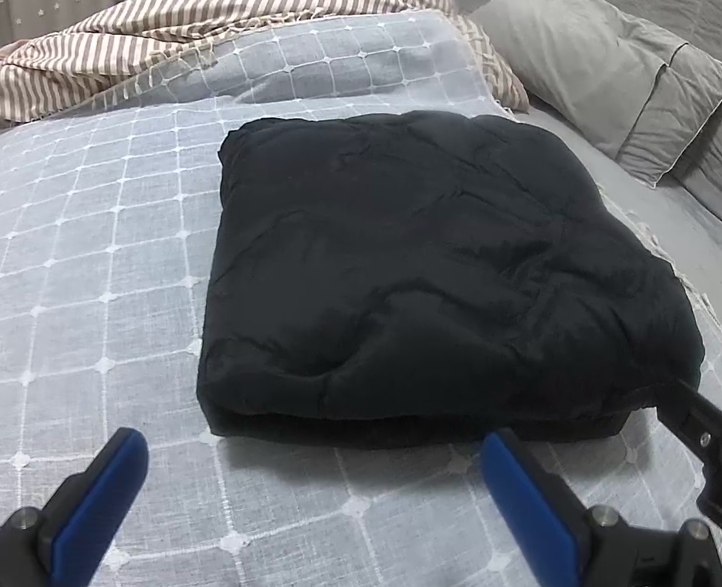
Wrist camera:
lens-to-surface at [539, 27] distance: 68 cm
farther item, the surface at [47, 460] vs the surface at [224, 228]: The surface at [224, 228]
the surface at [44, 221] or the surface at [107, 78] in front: The surface at [44, 221]
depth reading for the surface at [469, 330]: 18 cm
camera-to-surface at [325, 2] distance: 65 cm
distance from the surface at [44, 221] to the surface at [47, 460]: 29 cm
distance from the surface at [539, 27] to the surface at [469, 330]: 87 cm
